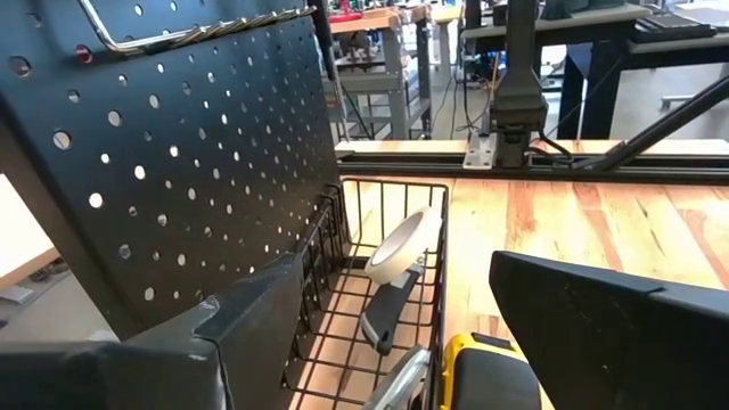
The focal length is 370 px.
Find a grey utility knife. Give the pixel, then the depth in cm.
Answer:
[386, 317], 35.2 cm

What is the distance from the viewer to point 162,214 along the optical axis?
0.180m

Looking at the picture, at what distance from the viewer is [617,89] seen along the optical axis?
3.272 feet

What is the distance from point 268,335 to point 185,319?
19 mm

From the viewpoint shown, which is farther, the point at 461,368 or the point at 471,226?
the point at 471,226

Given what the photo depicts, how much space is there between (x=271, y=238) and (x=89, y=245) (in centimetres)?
14.7

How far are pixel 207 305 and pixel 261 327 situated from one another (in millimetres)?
11

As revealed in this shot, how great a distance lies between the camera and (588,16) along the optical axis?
3.064ft

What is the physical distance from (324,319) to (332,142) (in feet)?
0.646

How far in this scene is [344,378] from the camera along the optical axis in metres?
0.339

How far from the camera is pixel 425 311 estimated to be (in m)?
0.391

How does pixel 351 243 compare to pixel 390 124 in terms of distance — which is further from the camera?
pixel 390 124

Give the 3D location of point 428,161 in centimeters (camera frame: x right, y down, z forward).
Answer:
(12.2, -9.4, 73.6)

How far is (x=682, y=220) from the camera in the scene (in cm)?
48.9

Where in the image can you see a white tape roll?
[399, 244]

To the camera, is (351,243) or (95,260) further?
(351,243)

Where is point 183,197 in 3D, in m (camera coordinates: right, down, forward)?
(-0.097, -0.006, 0.194)

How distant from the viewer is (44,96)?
0.128 m

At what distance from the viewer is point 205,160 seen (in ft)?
0.695
